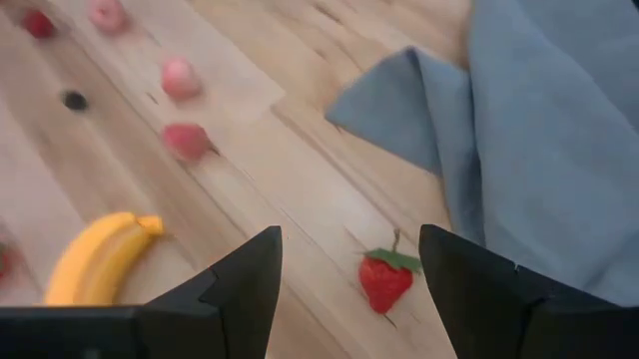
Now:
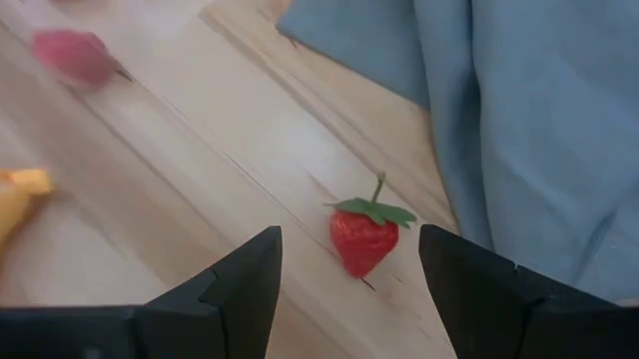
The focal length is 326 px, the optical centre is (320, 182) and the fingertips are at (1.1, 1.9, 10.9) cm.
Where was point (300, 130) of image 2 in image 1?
[340, 194]
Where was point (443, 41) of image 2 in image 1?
[451, 126]
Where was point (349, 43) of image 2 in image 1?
[380, 128]
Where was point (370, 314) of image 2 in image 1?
[391, 346]
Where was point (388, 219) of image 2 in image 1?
[404, 266]
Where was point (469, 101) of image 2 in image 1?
[474, 172]
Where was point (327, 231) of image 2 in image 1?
[358, 275]
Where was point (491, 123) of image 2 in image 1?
[491, 190]
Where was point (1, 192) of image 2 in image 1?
[134, 231]
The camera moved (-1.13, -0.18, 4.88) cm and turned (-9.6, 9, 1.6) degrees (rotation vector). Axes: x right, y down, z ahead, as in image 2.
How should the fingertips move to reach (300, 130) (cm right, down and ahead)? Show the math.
Match in image 1: (340, 194)
Lens distortion: small
With the camera's turn undone = (340, 194) rotated by (9.6, -9, -1.6) degrees = (288, 139)
Disparity in x = 288 - 300 = -12 px
Pixels from centre = 288 - 320 = -32 px
Depth = (focal length * move right - pixels from centre * move ahead) / disparity = (326 * (-1.13) - (-32) * 4.88) / (-12) = (-368.38 - (-156.16)) / (-12) = -212.22 / (-12) = 17.7 cm
Right of the camera = (x - centre x) * depth / focal length = (300 - 320) * 17.7 / 326 = -1.1 cm
Down from the camera = (y - centre y) * depth / focal length = (130 - 182) * 17.7 / 326 = -2.8 cm
From the fingertips = (right, down, depth) - fingertips = (-1.1, -2.8, 17.7) - (1.1, 1.9, 10.9) = (-2.2, -4.7, 6.8) cm
Between the fingers? no
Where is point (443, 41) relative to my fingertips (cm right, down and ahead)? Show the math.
Match in image 1: (451, 126)
Lens distortion: small
With the camera's turn undone = (451, 126) rotated by (9.6, -9, -1.6) degrees = (397, 69)
Disparity in x = 397 - 443 = -46 px
Pixels from centre = 397 - 320 = 77 px
Depth = (focal length * move right - pixels from centre * move ahead) / disparity = (326 * (-1.13) - 77 * 4.88) / (-46) = (-368.38 - 375.76) / (-46) = -744.14 / (-46) = 16.2 cm
Right of the camera = (x - centre x) * depth / focal length = (443 - 320) * 16.2 / 326 = 6.1 cm
Down from the camera = (y - centre y) * depth / focal length = (41 - 182) * 16.2 / 326 = -7.0 cm
From the fingertips = (right, down, depth) - fingertips = (6.1, -7.0, 16.2) - (1.1, 1.9, 10.9) = (5.0, -8.9, 5.3) cm
Between the fingers? no
